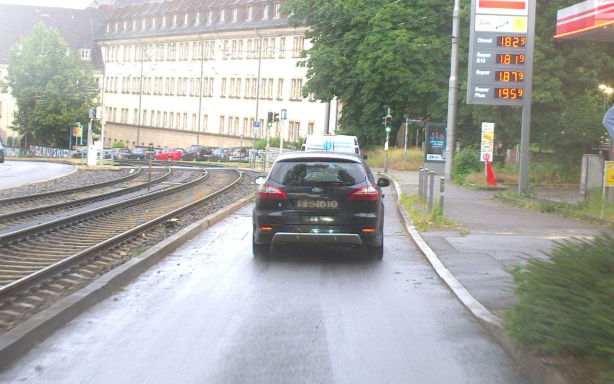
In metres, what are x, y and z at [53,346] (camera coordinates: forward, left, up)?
(11.06, 1.89, -1.14)

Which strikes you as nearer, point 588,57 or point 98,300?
point 98,300

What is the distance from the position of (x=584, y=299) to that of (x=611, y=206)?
2244cm

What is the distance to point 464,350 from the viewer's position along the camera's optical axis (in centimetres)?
1122

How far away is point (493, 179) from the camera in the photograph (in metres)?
52.6

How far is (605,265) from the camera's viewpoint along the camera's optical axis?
893cm

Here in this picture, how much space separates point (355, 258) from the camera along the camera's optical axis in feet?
64.3

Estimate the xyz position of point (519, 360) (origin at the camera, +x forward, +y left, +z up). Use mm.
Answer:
(10510, -1510, -1192)

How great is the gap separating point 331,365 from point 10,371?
86.1 inches

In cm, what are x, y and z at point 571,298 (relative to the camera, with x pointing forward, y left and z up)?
(906, -162, -65)

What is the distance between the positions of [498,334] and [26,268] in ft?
25.9

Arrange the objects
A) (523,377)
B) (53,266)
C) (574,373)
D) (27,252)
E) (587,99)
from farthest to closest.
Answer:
(587,99) > (27,252) > (53,266) > (523,377) > (574,373)

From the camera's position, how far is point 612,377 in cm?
822

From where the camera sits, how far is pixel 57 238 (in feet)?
75.3

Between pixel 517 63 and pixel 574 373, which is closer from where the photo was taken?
pixel 574 373

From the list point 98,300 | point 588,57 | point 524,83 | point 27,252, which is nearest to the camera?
point 98,300

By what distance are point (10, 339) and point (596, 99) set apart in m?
48.0

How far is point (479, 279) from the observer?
55.9 feet

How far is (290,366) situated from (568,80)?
155 ft

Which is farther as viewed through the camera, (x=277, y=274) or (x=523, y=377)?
(x=277, y=274)

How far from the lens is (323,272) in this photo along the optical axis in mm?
19178

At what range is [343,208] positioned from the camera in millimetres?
19192

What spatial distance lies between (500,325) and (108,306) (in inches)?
142
